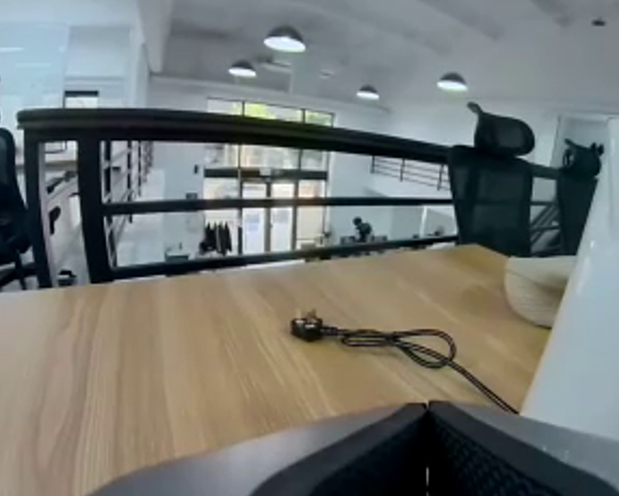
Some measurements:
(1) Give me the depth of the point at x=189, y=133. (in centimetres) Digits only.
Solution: 85.9
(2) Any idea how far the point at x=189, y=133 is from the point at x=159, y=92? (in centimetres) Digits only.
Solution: 656.4
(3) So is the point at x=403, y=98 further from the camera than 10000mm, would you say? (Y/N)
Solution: N
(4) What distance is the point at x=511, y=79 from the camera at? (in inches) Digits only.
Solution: 182.4
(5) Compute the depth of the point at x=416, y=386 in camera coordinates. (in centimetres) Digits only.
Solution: 30.9
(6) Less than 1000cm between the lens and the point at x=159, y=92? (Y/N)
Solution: Y
